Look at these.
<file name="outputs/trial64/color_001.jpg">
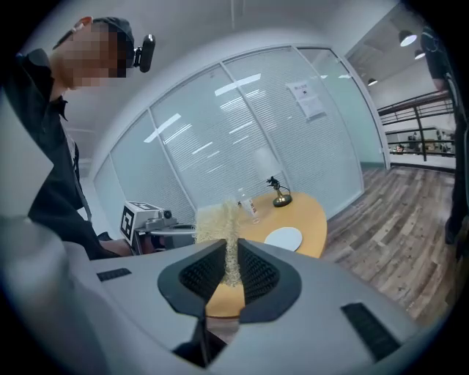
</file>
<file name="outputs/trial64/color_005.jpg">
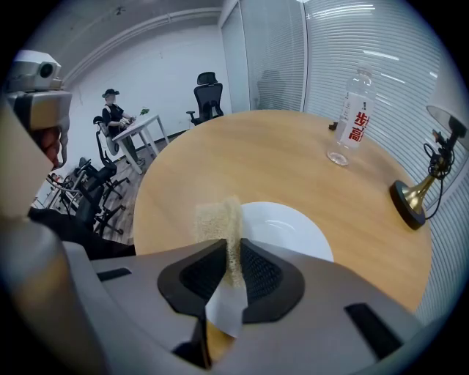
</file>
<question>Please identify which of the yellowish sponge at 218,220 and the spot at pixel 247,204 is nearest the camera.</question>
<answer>The yellowish sponge at 218,220, I think.</answer>
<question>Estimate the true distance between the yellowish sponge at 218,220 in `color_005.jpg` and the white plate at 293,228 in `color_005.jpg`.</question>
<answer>Just about 9 cm.</answer>
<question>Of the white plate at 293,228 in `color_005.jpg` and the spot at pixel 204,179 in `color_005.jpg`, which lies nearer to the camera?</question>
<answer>The white plate at 293,228 in `color_005.jpg` is closer.</answer>
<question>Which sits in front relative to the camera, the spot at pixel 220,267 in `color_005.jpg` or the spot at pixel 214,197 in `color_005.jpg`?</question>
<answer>That's the spot at pixel 220,267 in `color_005.jpg`.</answer>
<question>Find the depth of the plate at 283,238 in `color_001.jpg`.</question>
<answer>41 cm.</answer>
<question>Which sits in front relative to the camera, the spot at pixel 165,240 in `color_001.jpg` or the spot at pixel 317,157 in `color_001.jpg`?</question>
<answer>The spot at pixel 165,240 in `color_001.jpg`, by the look of it.</answer>
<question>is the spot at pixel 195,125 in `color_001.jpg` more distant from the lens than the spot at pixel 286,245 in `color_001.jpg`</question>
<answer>Yes</answer>
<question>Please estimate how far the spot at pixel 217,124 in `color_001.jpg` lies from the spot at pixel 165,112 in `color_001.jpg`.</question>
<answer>They're about 71 cm apart.</answer>
